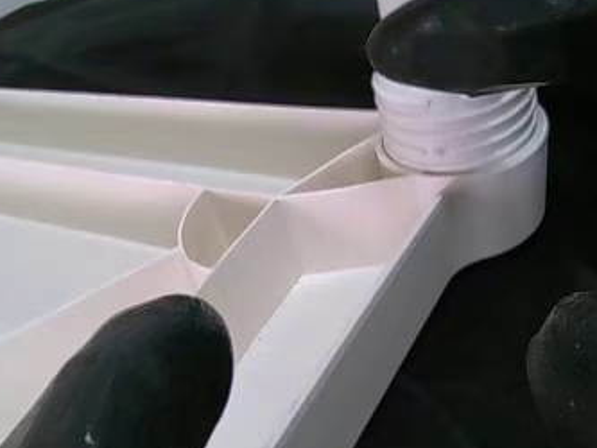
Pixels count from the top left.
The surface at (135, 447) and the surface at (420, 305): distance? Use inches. Roughly 6.6 in in a straight line.
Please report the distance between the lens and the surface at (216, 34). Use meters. Looks like 0.423 m.
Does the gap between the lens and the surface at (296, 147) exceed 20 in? No.
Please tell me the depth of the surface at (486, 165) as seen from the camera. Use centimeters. It's 22.8 cm away.
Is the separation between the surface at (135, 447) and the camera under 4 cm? No.
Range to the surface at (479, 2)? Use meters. Somewhere near 0.181 m.
